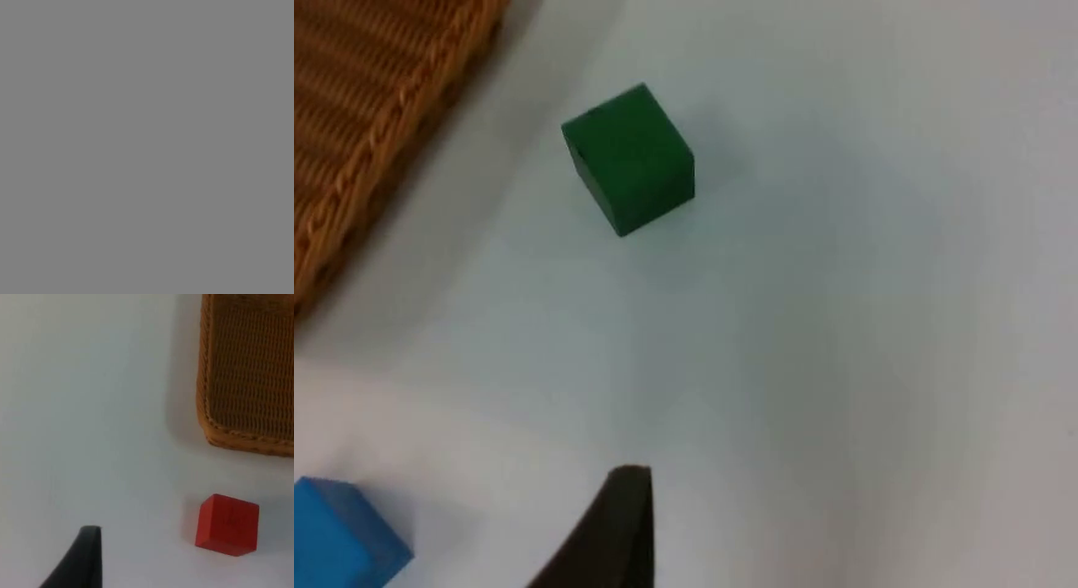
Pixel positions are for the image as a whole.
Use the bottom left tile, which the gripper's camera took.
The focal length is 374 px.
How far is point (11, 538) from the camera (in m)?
0.401
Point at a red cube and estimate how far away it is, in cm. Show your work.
Pixel: (226, 524)
Endpoints: (198, 519), (257, 531)
Span in the image = sqrt((257 - 198)**2 + (531 - 519)**2) = 60 px
Actual span ~ 6.4 cm
Distance = focal length * actual span / span in the image = 374 * 6.4 / 60 = 39.9 cm
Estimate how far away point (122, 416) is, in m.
0.476
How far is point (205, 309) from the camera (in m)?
0.482
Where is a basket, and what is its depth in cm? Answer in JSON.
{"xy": [250, 373], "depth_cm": 51.1}
